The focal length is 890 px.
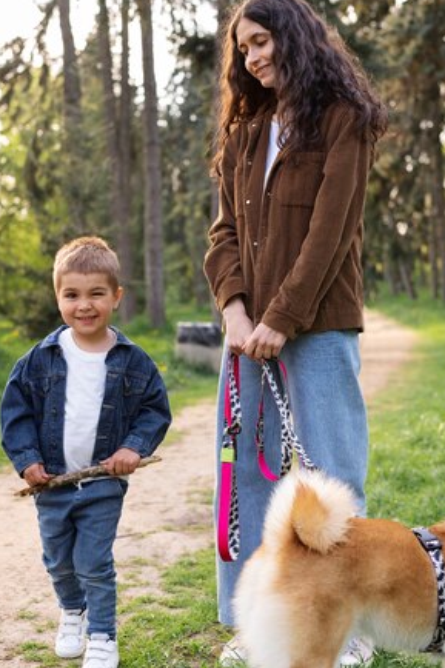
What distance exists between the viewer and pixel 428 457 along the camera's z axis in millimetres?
7214

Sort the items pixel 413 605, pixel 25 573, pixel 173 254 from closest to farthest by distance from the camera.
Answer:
pixel 413 605
pixel 25 573
pixel 173 254

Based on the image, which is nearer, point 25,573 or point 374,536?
point 374,536

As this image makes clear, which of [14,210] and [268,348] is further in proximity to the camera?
[14,210]

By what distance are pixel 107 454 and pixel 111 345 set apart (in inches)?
18.5

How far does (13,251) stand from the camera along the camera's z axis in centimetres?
4283

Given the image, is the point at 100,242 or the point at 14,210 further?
the point at 14,210

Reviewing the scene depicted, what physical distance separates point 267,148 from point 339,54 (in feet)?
1.53

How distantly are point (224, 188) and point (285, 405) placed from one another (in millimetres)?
1008

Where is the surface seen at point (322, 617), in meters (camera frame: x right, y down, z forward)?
(0.29, 0.81, 2.56)

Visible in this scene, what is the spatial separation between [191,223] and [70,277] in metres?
25.4

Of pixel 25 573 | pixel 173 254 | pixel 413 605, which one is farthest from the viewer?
pixel 173 254

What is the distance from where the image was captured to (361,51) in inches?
622

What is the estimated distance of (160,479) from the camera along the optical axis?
7333 millimetres

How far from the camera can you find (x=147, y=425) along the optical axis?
3.84m

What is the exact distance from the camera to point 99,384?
12.5ft

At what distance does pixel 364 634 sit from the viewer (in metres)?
2.72

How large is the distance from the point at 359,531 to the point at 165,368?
10422mm

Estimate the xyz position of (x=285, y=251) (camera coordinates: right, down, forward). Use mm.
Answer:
(247, -322, 3487)

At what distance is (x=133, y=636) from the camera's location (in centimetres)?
404

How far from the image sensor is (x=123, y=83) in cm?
2099

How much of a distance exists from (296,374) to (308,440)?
265 mm

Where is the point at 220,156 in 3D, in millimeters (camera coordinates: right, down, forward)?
(-7, -764, 3827)
